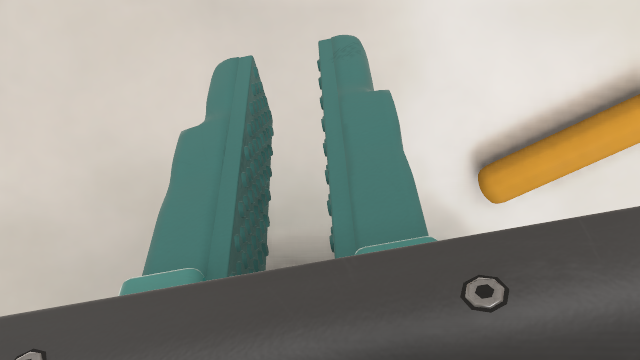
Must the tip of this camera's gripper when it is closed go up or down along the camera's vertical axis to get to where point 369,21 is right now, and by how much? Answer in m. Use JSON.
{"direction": "up", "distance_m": 0.096}

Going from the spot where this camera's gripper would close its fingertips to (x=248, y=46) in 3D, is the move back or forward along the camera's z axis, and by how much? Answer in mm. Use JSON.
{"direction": "forward", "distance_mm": 306}

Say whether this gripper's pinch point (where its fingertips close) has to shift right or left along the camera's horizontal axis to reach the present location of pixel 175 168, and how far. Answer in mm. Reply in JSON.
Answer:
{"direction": "left", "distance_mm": 21}

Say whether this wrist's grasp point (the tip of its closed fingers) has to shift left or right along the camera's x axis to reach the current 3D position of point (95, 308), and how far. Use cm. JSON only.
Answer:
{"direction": "left", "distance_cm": 2.0}

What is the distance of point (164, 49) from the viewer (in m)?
0.455

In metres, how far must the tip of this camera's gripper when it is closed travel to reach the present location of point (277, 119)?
0.352

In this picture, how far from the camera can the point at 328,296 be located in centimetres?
6.4

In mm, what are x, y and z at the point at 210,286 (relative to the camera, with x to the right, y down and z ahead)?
(-13, 12, 69)

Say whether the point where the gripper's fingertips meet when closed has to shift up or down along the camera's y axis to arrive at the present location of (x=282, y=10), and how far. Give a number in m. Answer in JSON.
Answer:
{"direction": "up", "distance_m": 0.102}

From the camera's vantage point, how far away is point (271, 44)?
0.457 meters

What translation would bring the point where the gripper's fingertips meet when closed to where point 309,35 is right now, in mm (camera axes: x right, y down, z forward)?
(-2, -86, 303)

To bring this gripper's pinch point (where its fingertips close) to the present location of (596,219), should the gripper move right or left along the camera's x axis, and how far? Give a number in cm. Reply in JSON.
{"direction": "right", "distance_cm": 3.7}

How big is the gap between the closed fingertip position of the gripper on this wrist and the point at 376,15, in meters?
0.315

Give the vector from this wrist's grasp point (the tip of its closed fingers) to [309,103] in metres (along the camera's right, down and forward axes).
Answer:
(-0.002, -0.039, 0.341)

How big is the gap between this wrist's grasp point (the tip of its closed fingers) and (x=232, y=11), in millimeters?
310

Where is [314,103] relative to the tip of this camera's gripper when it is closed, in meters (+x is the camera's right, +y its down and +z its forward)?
(0.002, -0.039, 0.342)

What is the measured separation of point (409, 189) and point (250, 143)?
40 millimetres

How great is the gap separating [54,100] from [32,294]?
255 mm

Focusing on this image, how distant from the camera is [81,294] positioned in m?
0.631

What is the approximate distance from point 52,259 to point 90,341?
587 millimetres
